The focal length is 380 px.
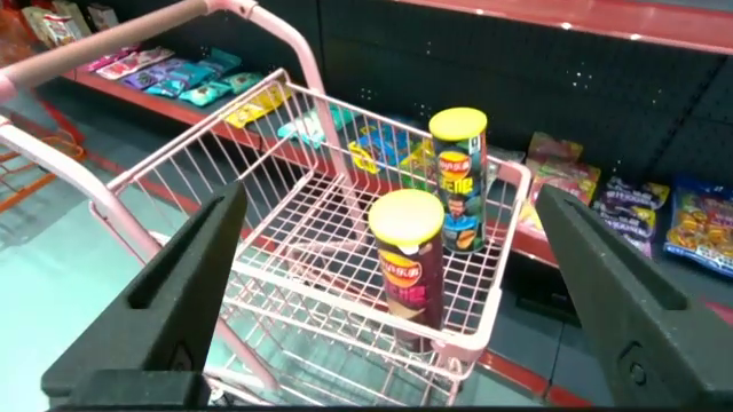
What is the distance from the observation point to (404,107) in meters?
1.04

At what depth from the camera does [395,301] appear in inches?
15.10

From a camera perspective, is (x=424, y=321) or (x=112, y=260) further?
(x=112, y=260)

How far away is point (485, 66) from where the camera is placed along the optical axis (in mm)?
872

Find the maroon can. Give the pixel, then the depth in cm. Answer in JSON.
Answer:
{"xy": [409, 275], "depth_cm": 34.5}

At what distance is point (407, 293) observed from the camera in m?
0.36

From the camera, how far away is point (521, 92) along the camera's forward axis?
0.86 meters

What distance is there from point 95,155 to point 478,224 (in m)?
2.10

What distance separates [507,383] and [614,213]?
0.52 meters

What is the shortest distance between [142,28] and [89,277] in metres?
1.19

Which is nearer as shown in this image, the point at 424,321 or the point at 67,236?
the point at 424,321

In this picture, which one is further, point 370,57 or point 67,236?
point 67,236

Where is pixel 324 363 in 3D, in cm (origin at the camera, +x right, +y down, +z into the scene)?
(-11.9, 43.9, 105.6)

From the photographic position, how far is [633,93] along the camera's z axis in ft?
2.48

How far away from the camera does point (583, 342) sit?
3.220 ft

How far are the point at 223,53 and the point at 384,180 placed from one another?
2.714ft

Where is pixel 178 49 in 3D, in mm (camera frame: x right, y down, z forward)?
(-703, -593, 1386)

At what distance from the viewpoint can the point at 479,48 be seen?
0.85 metres

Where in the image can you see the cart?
[286,229]

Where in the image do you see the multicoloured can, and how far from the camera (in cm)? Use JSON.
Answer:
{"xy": [460, 177], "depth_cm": 47.4}
